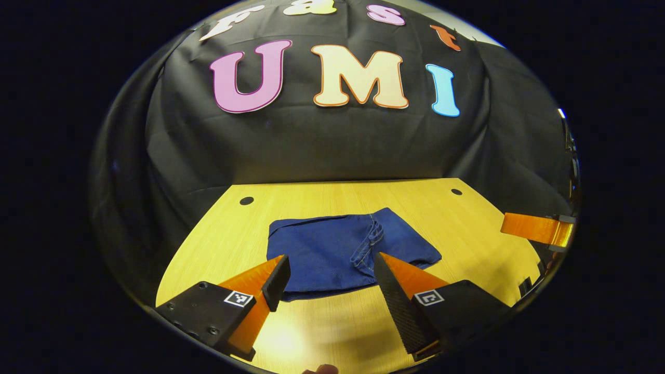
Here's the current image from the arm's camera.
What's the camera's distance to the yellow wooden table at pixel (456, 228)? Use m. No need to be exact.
0.38 metres.
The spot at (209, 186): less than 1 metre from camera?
Yes.
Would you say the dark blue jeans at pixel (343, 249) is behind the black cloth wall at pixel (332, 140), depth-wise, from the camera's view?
No.
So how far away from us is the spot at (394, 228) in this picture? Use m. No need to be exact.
0.38 metres.
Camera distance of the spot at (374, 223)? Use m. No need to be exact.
0.39 metres.
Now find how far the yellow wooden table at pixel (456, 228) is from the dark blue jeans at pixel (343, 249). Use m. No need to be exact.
0.35 metres.
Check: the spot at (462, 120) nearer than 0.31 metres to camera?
No.
